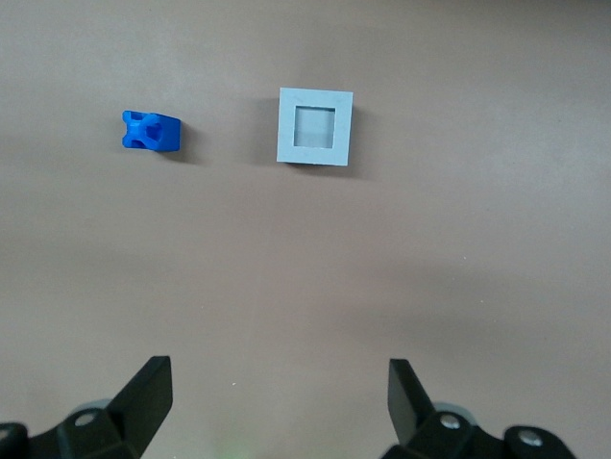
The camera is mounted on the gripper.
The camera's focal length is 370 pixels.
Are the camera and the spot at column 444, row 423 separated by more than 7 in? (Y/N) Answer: N
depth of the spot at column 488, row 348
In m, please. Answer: about 0.607 m
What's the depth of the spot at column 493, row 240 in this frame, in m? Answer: about 0.572 m
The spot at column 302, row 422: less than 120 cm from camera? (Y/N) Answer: Y
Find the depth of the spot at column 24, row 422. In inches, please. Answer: about 25.1 in
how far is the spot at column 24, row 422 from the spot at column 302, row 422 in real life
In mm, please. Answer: about 478 mm
